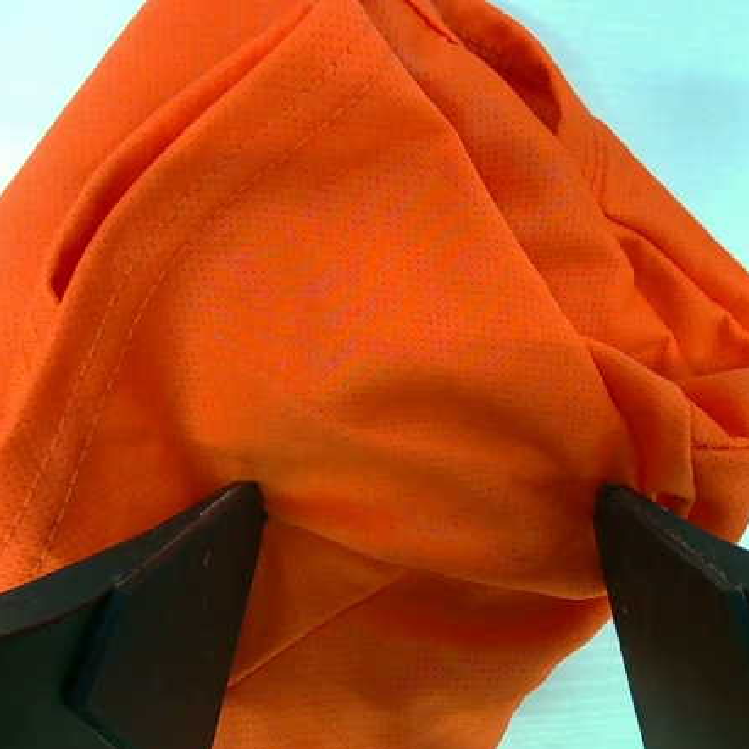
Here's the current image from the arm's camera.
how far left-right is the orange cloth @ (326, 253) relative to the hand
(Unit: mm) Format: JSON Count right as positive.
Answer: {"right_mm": -20}
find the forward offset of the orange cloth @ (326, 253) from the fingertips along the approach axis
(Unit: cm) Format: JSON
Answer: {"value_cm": 2.6}
